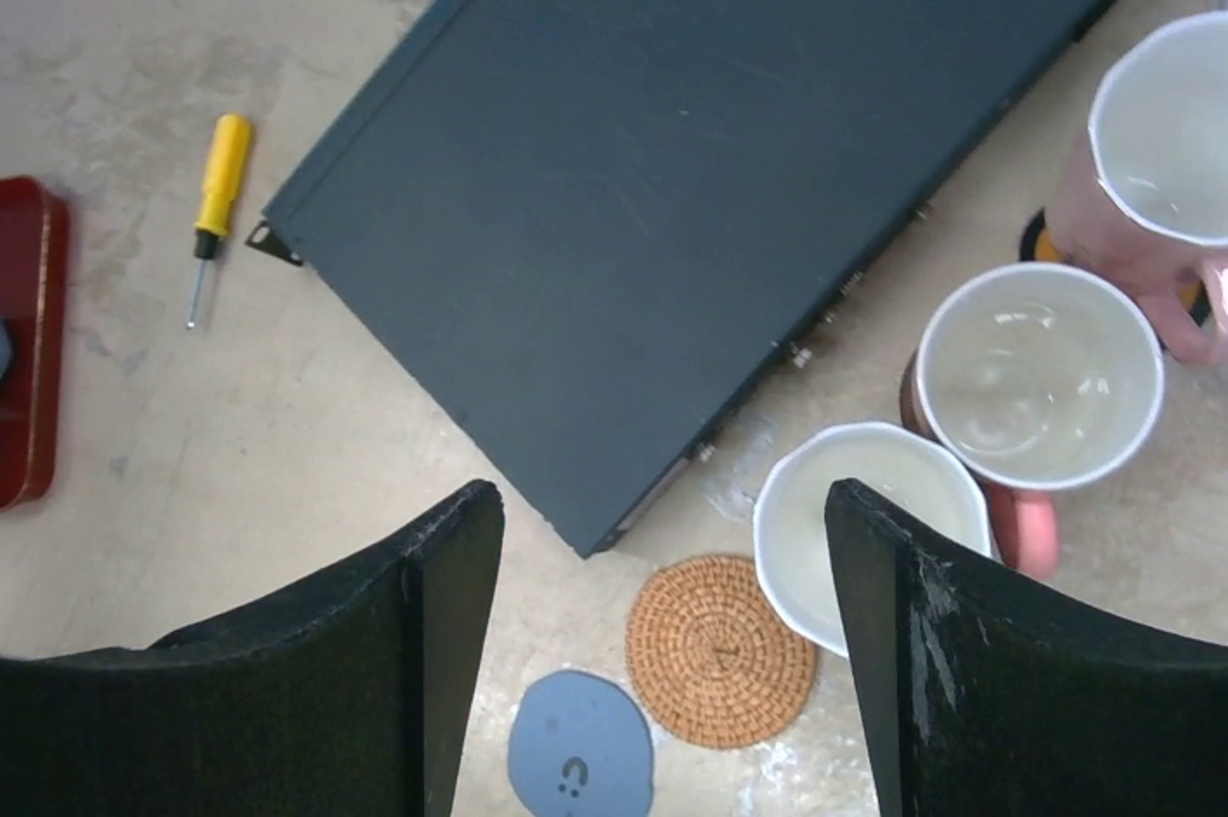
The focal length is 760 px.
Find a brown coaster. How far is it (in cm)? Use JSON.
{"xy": [721, 669], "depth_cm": 38.4}
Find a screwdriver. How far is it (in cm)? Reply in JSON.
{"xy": [232, 128], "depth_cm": 49.4}
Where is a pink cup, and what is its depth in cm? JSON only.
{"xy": [1216, 151], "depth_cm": 29.1}
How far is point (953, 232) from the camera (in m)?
0.385
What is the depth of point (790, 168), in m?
0.365
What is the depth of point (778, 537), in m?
0.277
